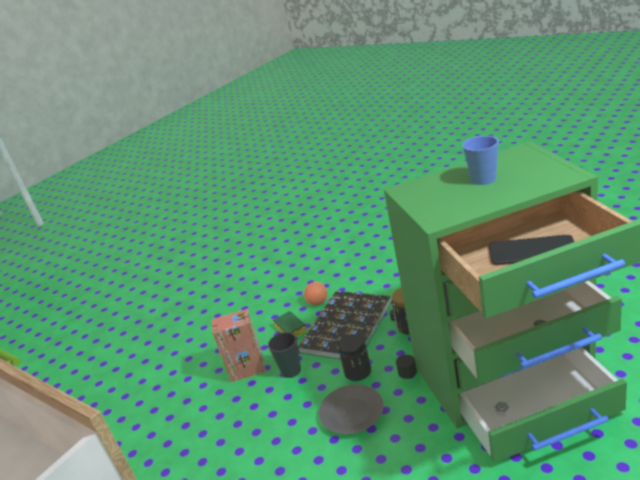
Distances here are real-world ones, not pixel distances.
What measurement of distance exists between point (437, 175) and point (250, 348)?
2.087ft

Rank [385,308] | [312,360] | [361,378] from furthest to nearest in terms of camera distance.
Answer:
[385,308]
[312,360]
[361,378]

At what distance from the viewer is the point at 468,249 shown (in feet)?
3.735

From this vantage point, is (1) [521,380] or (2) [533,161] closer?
(2) [533,161]

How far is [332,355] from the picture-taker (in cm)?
154.3

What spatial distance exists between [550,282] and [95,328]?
1430 millimetres

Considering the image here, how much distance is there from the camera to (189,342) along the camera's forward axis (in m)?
1.734

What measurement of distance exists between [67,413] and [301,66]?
379.4 cm

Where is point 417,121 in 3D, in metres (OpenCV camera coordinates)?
(0.451, -0.548, 2.832)

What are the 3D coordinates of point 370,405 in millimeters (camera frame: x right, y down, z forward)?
(113, 371, 1374)

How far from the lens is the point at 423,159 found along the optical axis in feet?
8.063

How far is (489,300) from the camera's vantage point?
0.949 metres

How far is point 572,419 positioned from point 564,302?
22.7cm

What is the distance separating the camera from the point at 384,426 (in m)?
1.321

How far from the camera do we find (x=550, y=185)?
1096mm

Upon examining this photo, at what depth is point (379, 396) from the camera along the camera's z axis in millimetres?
1376

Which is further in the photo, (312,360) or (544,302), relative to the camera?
(312,360)
